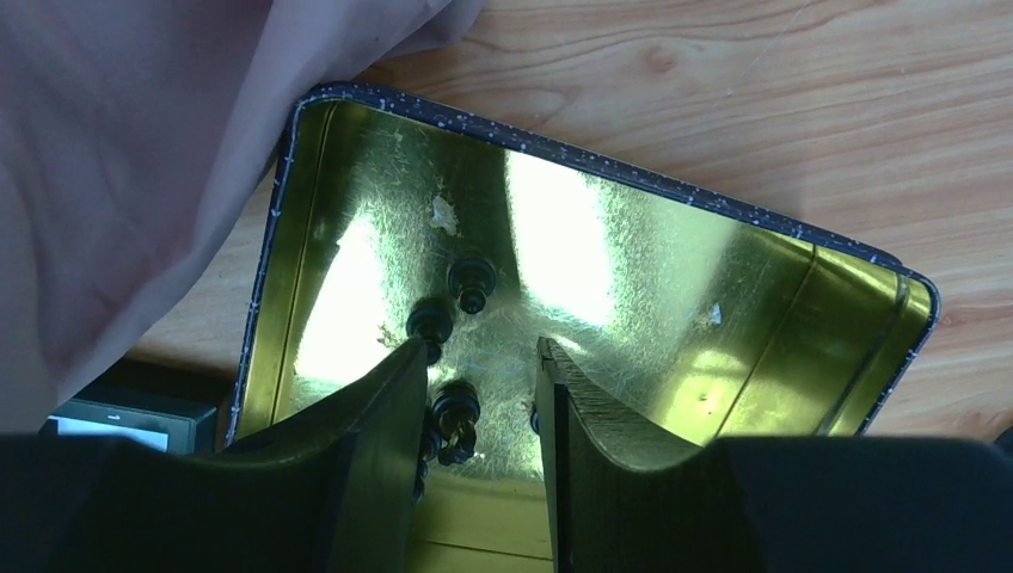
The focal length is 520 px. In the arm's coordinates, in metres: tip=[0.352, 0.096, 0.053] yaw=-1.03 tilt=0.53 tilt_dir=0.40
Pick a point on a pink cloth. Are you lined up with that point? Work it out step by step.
Pink cloth: pixel (153, 86)
Going straight down, the gripper lands at: (478, 312)
Offset right in the image ≈ -0.069 m
Offset up in the image ≈ 0.072 m
Image right, in the arm's axes = (cos(yaw), sin(yaw)) = (cos(-1.03), sin(-1.03)) = (0.515, -0.857)
Image up, in the arm's axes = (-sin(yaw), cos(yaw)) = (0.857, 0.515)
Move = offset right * image right + offset up * image up = -0.069 * (0.515, -0.857) + 0.072 * (0.857, 0.515) = (0.026, 0.096) m
Target = tip + move = (0.352, 0.096) + (0.026, 0.096) = (0.378, 0.192) m
Length of the move = sqrt(0.026^2 + 0.096^2) = 0.099 m
Lined up (within 0.02 m)? 0.099 >= 0.02, so no
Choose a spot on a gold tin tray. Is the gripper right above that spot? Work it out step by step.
Gold tin tray: pixel (740, 319)
Going straight down, the gripper lands at: (478, 312)
Offset right in the image ≈ 0.096 m
Offset up in the image ≈ -0.006 m
Image right, in the arm's axes = (cos(yaw), sin(yaw)) = (cos(-1.03), sin(-1.03)) = (0.515, -0.857)
Image up, in the arm's axes = (-sin(yaw), cos(yaw)) = (0.857, 0.515)
Move = offset right * image right + offset up * image up = 0.096 * (0.515, -0.857) + (-0.006) * (0.857, 0.515) = (0.044, -0.085) m
Target = tip + move = (0.352, 0.096) + (0.044, -0.085) = (0.396, 0.011) m
Length of the move = sqrt(0.044^2 + (-0.085)^2) = 0.096 m
Lined up (within 0.02 m)? 0.096 >= 0.02, so no
